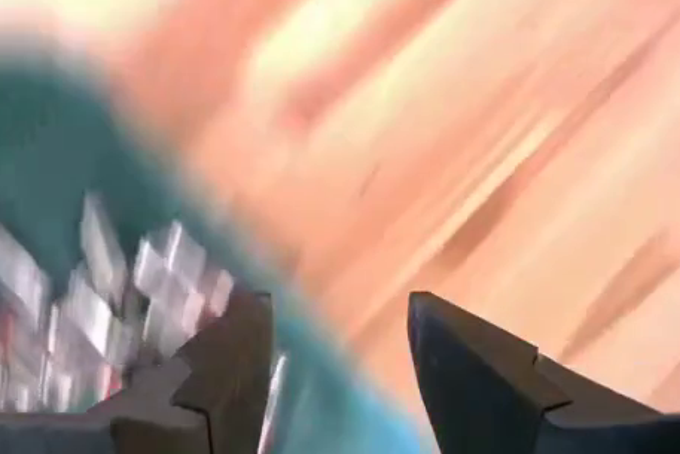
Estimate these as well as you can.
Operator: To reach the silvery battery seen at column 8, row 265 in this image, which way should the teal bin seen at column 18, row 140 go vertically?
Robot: Down
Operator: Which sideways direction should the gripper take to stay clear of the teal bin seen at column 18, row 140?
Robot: Right
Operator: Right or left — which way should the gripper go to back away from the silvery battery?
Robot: Right
